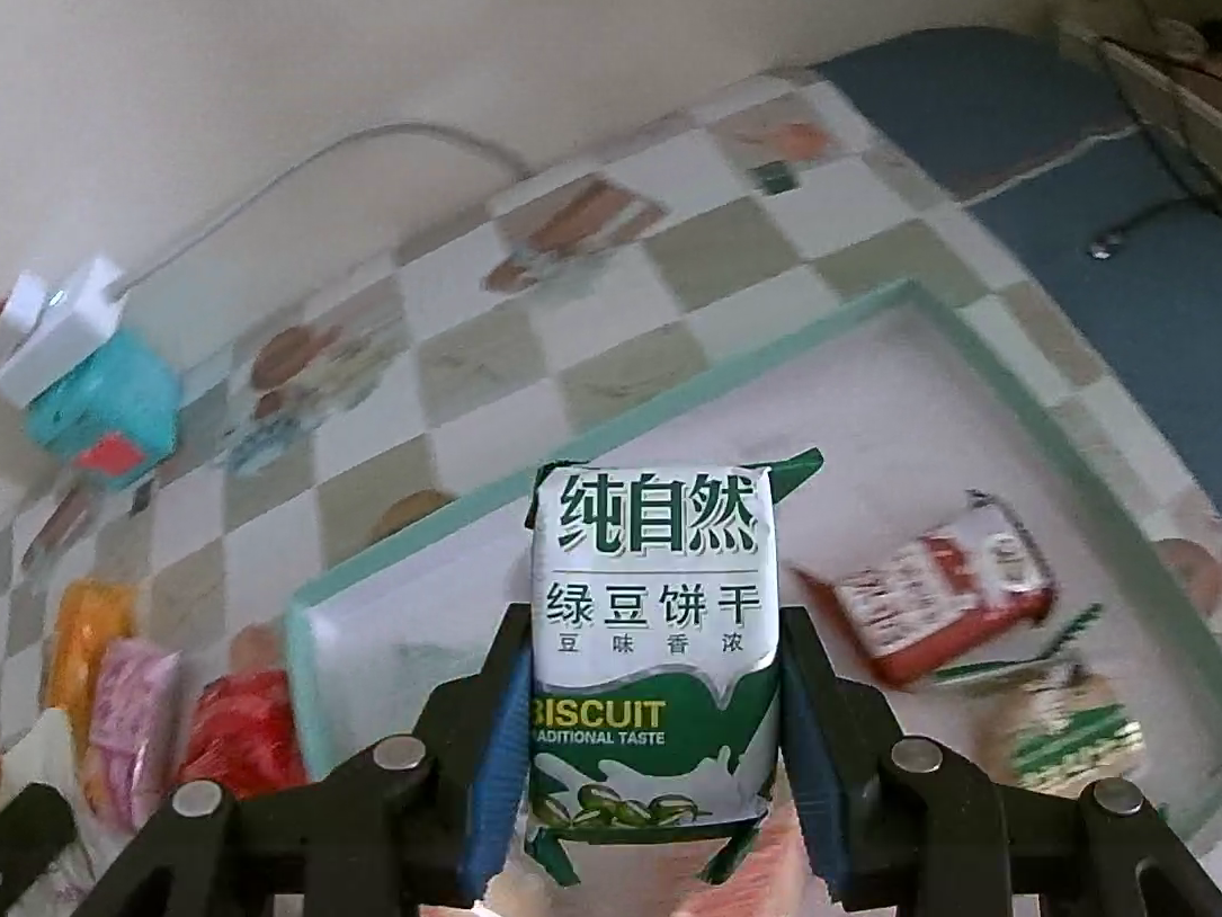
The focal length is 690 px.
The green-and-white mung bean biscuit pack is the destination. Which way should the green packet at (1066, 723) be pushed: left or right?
left
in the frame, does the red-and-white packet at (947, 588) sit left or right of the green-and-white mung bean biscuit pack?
right
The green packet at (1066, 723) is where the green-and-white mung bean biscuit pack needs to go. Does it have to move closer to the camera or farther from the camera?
farther
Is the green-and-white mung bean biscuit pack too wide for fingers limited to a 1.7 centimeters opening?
yes
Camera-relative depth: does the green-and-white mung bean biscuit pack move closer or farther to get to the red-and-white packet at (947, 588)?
farther
